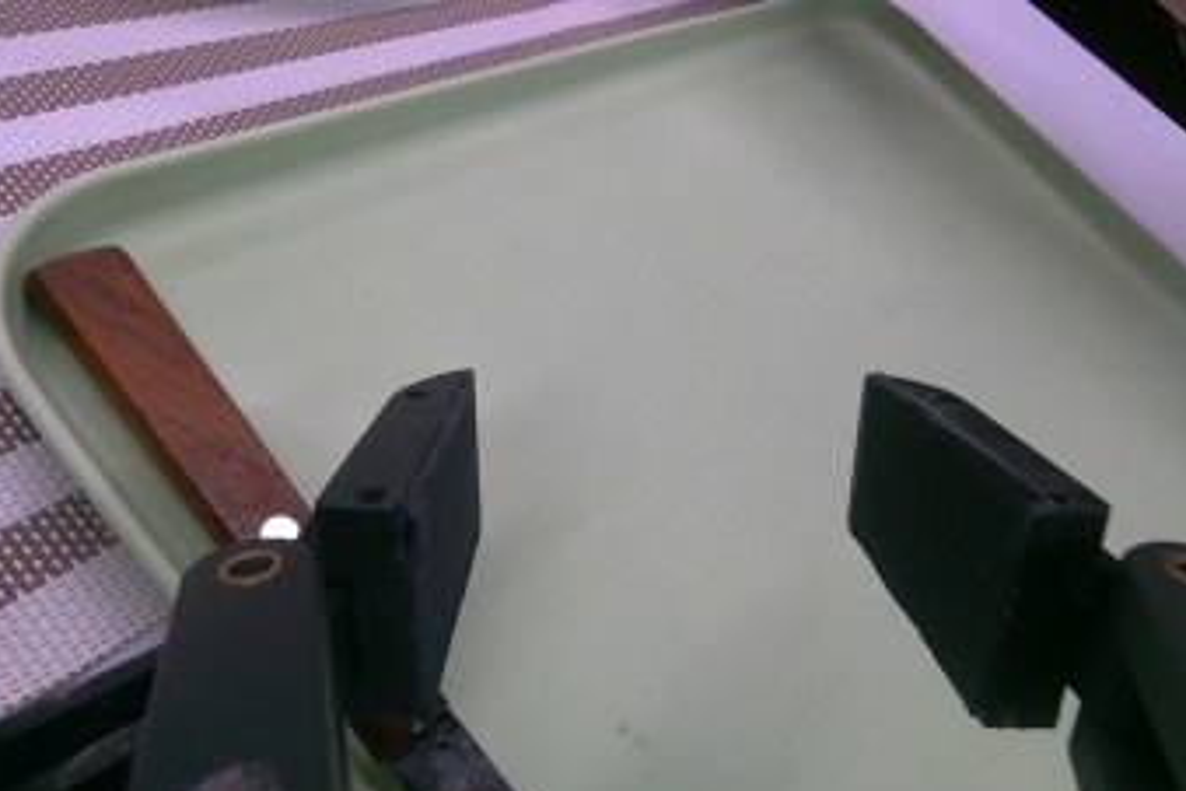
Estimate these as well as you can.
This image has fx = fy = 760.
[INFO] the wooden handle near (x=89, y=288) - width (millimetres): 14
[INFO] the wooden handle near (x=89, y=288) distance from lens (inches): 5.0
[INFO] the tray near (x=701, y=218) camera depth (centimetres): 22.4
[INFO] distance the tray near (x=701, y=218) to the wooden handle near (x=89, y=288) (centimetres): 15.7
